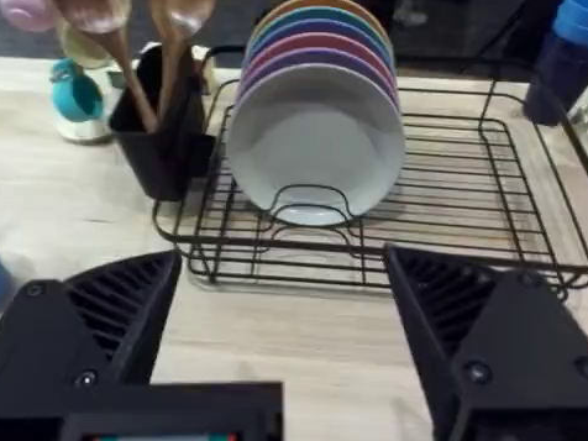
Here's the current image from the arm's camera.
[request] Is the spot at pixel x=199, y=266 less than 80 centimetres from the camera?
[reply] Yes
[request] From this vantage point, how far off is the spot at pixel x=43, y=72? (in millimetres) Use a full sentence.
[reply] Along the camera's viewing axis, the spot at pixel x=43, y=72 is 679 millimetres out.
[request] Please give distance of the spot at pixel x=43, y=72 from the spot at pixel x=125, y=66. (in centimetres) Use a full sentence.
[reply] distance from the spot at pixel x=43, y=72 to the spot at pixel x=125, y=66 is roughly 33.9 centimetres
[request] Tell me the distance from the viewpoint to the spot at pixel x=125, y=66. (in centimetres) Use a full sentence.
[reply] The spot at pixel x=125, y=66 is at a depth of 43.4 centimetres.
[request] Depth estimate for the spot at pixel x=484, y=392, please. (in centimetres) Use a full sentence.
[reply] In this image, the depth of the spot at pixel x=484, y=392 is roughly 10.8 centimetres.
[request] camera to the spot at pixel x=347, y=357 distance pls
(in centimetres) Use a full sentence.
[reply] The camera sees the spot at pixel x=347, y=357 at a depth of 41.1 centimetres.
